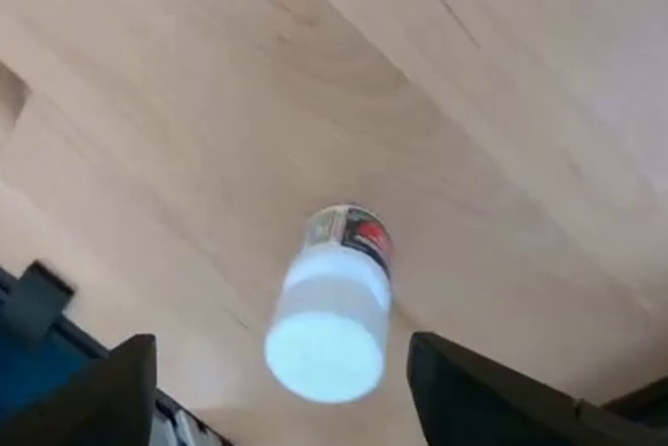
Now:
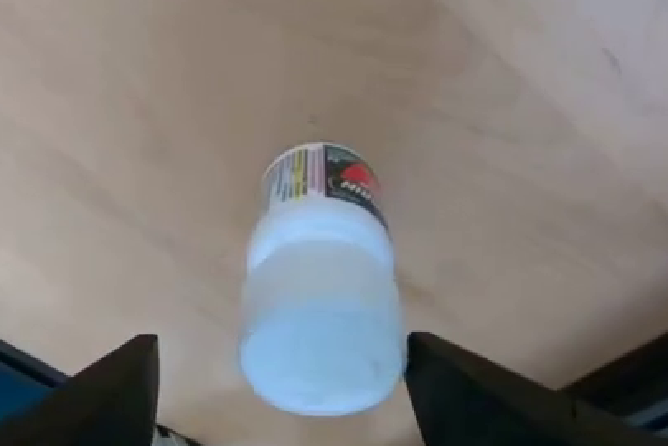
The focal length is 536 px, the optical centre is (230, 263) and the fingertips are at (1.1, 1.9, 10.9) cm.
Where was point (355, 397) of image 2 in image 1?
[351, 390]
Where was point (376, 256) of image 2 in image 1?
[375, 292]
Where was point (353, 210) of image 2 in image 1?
[362, 257]
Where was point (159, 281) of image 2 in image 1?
[211, 296]
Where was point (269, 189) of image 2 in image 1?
[305, 235]
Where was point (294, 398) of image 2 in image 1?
[307, 388]
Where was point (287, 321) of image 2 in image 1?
[305, 329]
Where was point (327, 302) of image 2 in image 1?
[332, 314]
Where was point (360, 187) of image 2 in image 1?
[369, 240]
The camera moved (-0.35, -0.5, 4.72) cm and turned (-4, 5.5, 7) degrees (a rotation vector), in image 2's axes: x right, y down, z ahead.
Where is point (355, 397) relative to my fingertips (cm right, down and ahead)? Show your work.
Match in image 1: (351, 390)
Lens distortion: small
Corrected for the turn = (351, 390) rotated by (4, -5.5, -7) degrees = (309, 337)
Parallax in y = 337 - 397 = -60 px
Pixels from centre = 337 - 263 = 74 px
Depth = (focal length * move down - pixels from centre * move ahead) / parallax = (536 * (-0.5) - 74 * 4.72) / (-60) = (-268 - 349.28) / (-60) = -617.28 / (-60) = 10.3 cm
Right of the camera = (x - centre x) * depth / focal length = (355 - 230) * 10.3 / 536 = 2.4 cm
Down from the camera = (y - centre y) * depth / focal length = (397 - 263) * 10.3 / 536 = 2.6 cm
From the fingertips = (right, down, depth) - fingertips = (2.4, 2.6, 10.3) - (1.1, 1.9, 10.9) = (1.3, 0.7, -0.6) cm
Between the fingers? yes
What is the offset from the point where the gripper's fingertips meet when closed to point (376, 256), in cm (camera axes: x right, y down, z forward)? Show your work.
Match in image 1: (375, 292)
Lens distortion: small
Corrected for the turn = (375, 292) rotated by (4, -5.5, -7) degrees = (321, 240)
Parallax in x = 321 - 376 = -55 px
Pixels from centre = 321 - 230 = 91 px
Depth = (focal length * move right - pixels from centre * move ahead) / parallax = (536 * (-0.35) - 91 * 4.72) / (-55) = (-187.6 - 429.52) / (-55) = -617.12 / (-55) = 11.2 cm
Right of the camera = (x - centre x) * depth / focal length = (376 - 230) * 11.2 / 536 = 3.1 cm
Down from the camera = (y - centre y) * depth / focal length = (256 - 263) * 11.2 / 536 = -0.1 cm
From the fingertips = (right, down, depth) - fingertips = (3.1, -0.1, 11.2) - (1.1, 1.9, 10.9) = (2.0, -2.0, 0.3) cm
Between the fingers? maybe
